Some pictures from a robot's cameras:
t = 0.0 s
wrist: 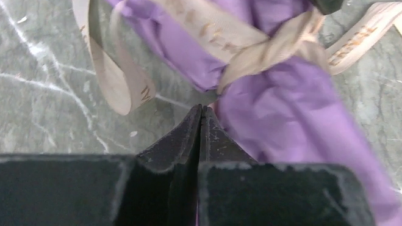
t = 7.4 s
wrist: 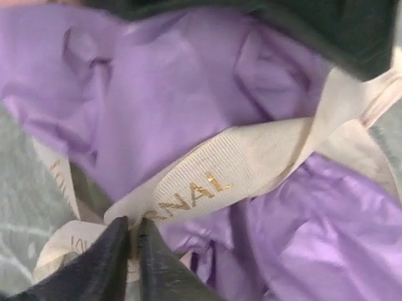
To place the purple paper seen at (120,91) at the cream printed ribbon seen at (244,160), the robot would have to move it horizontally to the right in the image.
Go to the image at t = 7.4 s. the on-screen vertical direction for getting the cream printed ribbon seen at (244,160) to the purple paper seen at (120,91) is up
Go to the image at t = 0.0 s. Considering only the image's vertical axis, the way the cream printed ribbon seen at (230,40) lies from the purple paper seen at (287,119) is up.
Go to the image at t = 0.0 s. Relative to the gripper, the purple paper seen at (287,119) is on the right.
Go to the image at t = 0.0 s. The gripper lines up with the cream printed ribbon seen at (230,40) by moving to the right.
